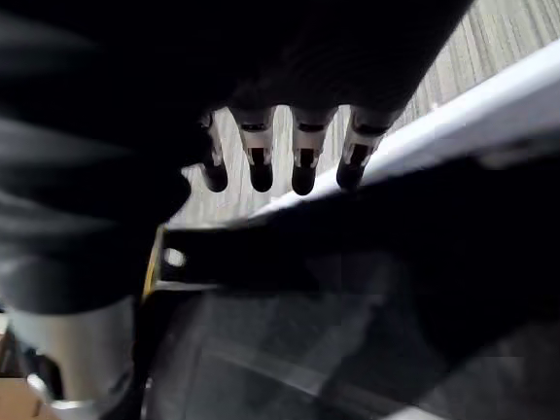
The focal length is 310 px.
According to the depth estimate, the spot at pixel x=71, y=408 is 0.077 meters from the camera.
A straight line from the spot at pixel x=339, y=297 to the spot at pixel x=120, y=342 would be 0.138 meters long.
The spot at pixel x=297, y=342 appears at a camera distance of 0.184 meters.
